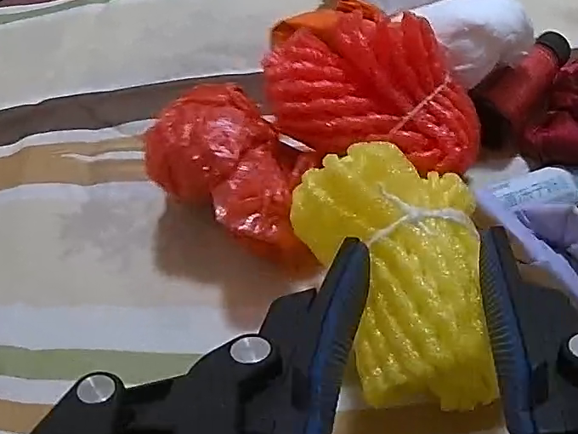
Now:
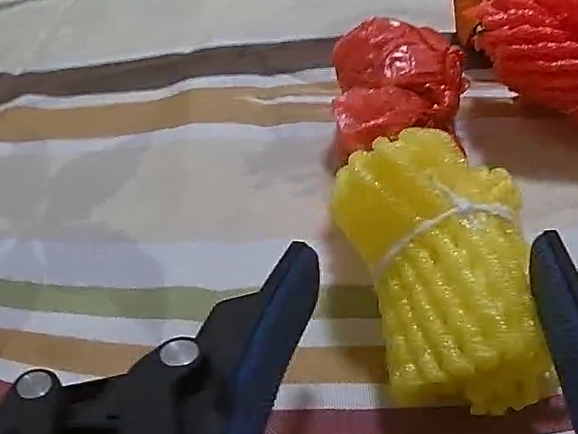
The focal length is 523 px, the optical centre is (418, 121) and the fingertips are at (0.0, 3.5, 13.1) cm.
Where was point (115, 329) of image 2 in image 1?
out of view
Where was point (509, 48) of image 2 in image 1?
[283, 105]
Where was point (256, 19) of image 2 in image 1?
[104, 61]
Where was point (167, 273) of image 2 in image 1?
out of view
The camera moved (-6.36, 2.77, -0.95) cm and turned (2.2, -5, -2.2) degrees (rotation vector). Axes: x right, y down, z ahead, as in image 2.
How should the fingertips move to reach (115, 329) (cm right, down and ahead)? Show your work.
In image 1: out of view, so can't triangulate
Depth by eye: about 13.8 cm
Right of the camera: about -9.8 cm
Down from the camera: about 6.7 cm
Offset = (right, down, depth) - fingertips = (-9.8, 6.7, 13.8) - (0.0, 3.5, 13.1) = (-9.8, 3.2, 0.7) cm
Is that point where the fingertips would close? no
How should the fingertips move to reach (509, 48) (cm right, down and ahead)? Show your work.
In image 1: (283, 105)
Lens distortion: small
With the camera's turn undone = (283, 105) rotated by (-2.2, 5, 2.2) degrees = (331, 121)
Disparity in x = 331 - 509 = -178 px
Pixels from centre = 331 - 418 = -87 px
Depth = (focal length * move right - pixels from centre * move ahead) / disparity = (523 * (-6.36) - (-87) * (-0.95)) / (-178) = (-3326.28 - 82.65) / (-178) = -3408.93 / (-178) = 19.2 cm
Right of the camera = (x - centre x) * depth / focal length = (509 - 418) * 19.2 / 523 = 3.3 cm
Down from the camera = (y - centre y) * depth / focal length = (48 - 121) * 19.2 / 523 = -2.7 cm
Offset = (right, down, depth) - fingertips = (3.3, -2.7, 19.2) - (0.0, 3.5, 13.1) = (3.3, -6.2, 6.1) cm
Is that point where the fingertips would close? no
